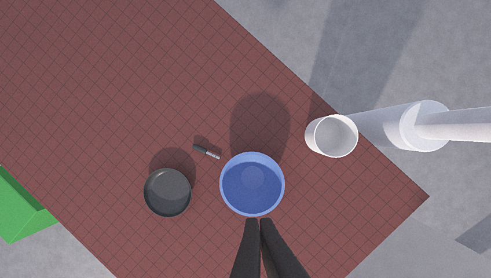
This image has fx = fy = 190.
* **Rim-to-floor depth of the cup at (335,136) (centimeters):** 6.0 cm
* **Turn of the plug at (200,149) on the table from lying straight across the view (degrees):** 24 degrees
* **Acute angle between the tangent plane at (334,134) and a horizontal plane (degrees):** 0 degrees
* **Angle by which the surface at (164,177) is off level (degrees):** 0 degrees
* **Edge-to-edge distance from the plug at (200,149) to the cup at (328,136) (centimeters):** 16.4 cm
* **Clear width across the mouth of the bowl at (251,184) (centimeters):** 10.0 cm
